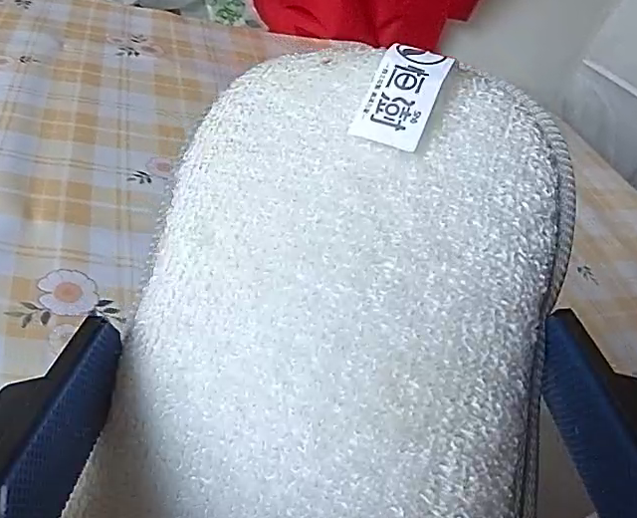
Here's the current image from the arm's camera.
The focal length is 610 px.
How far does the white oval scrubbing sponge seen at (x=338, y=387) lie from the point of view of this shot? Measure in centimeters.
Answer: 10.1 cm
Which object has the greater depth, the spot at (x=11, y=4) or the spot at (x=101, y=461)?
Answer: The spot at (x=11, y=4)
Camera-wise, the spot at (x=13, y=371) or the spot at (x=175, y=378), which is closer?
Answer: The spot at (x=175, y=378)
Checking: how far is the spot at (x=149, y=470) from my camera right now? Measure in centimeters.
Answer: 10.2 cm
